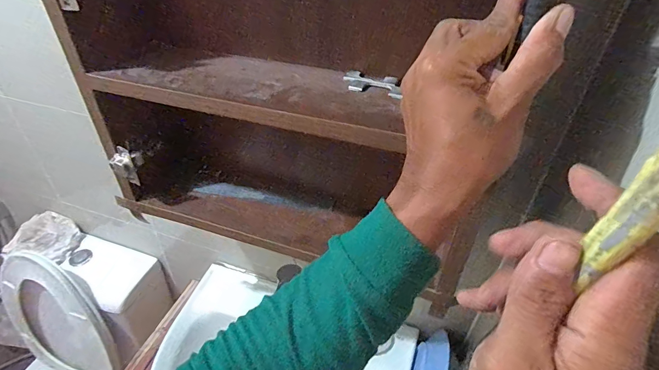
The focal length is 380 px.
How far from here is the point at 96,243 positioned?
94.9cm

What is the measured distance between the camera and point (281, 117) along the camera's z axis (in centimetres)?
41.0

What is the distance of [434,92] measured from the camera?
252 millimetres

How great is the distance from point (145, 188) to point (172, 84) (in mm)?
208

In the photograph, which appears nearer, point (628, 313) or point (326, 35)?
point (628, 313)

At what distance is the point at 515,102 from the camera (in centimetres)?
24.6

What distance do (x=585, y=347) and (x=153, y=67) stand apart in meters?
0.505

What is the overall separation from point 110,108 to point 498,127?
18.31 inches

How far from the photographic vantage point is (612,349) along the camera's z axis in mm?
171

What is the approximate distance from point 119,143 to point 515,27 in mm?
493

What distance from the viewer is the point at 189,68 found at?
1.585 feet

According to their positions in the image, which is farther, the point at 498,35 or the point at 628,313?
the point at 498,35

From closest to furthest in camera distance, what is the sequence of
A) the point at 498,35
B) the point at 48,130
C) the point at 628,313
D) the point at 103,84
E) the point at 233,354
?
the point at 628,313 < the point at 498,35 < the point at 233,354 < the point at 103,84 < the point at 48,130

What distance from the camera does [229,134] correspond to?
59.1 centimetres

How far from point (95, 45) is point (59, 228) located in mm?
679

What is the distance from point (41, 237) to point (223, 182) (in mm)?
617

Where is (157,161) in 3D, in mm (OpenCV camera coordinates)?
(-260, -36, 571)

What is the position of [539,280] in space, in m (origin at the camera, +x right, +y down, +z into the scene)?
(0.101, 0.046, 0.186)

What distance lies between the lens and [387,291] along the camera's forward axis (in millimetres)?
262

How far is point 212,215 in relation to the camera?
1.883ft

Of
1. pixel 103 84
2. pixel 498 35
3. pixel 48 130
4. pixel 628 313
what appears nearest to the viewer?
pixel 628 313

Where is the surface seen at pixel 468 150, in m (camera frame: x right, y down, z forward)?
(0.089, -0.022, 0.248)

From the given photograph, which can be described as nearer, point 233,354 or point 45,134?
point 233,354
